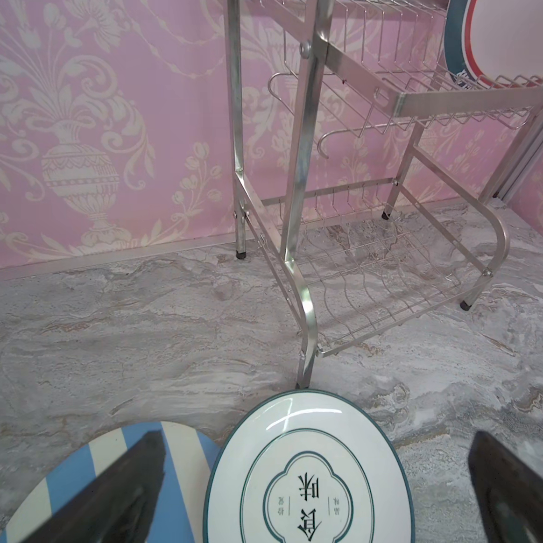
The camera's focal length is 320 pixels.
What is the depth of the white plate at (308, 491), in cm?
32.8
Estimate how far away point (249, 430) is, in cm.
33.1
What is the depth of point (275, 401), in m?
0.350
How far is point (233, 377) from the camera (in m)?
0.389
